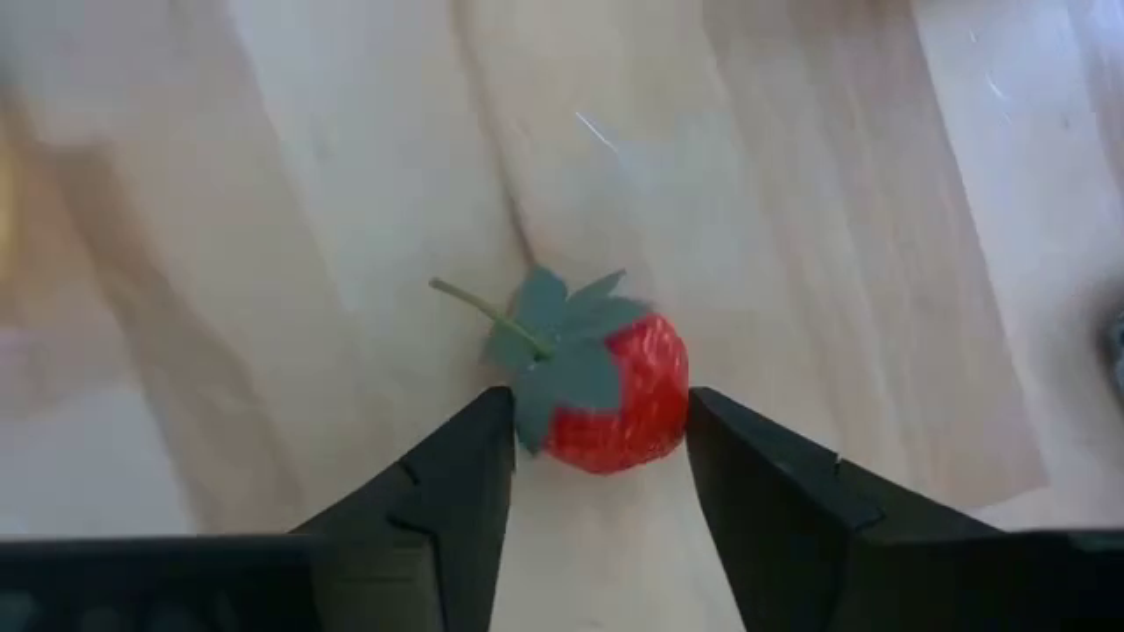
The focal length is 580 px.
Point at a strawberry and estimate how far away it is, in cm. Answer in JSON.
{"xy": [587, 350], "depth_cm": 10.5}
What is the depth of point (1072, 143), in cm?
12.4
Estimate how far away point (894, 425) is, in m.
0.126
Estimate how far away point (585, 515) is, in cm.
12.3
